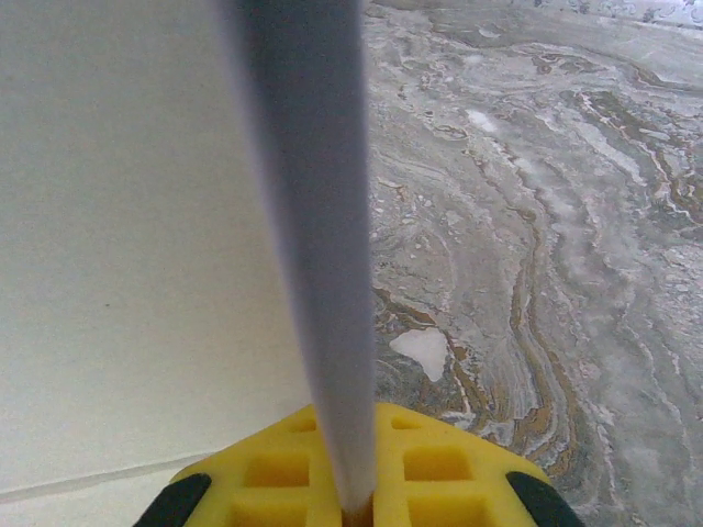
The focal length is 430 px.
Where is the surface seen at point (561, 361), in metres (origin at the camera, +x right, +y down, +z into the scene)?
(0.069, 0.032, 0.142)

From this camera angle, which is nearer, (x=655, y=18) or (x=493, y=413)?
(x=493, y=413)

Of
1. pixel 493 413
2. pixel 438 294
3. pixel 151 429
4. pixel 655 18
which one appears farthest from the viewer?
pixel 655 18

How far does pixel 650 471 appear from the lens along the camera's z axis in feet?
0.379

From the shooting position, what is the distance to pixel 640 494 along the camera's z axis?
111 mm

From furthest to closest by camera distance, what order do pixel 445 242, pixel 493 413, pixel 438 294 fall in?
1. pixel 445 242
2. pixel 438 294
3. pixel 493 413

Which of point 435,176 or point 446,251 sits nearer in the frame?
point 446,251

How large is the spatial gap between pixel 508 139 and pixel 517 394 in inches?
6.55

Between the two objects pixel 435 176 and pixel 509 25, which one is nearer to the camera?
pixel 435 176

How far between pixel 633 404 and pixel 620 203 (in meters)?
0.108

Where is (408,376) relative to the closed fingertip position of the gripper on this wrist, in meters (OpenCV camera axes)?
(0.017, 0.002, 0.049)

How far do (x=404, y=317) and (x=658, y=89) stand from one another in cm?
26.3

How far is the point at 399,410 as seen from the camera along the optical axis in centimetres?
8.6

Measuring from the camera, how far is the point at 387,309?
16.4 cm

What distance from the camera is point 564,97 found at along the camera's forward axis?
0.287 metres

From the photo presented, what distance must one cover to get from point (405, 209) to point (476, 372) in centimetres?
9.3

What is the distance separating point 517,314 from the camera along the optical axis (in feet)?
0.516

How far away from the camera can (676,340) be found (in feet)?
0.473

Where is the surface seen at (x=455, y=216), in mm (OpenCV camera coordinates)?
(48, -22, 202)

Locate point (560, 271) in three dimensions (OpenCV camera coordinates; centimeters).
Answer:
(8.3, 0.3, 17.1)

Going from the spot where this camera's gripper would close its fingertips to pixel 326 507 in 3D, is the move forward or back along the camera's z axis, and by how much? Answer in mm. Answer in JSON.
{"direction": "back", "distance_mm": 37}

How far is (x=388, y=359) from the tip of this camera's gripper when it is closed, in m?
0.055

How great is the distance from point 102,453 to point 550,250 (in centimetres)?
17.2

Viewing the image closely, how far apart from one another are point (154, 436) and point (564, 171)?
0.217 meters

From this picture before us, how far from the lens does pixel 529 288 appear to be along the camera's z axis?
166mm

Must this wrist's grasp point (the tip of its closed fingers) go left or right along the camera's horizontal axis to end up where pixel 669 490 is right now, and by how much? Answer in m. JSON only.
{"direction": "right", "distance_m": 0.082}

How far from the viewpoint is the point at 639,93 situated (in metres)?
0.283
